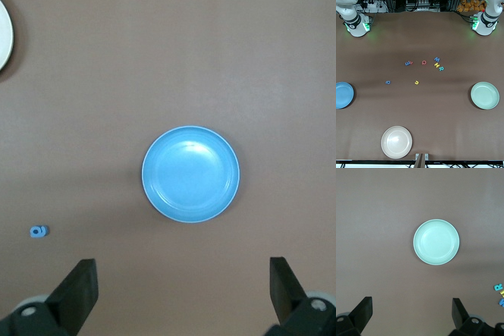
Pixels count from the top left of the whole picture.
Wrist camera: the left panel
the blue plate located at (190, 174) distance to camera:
24.0 inches
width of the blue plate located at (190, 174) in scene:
7.8 inches
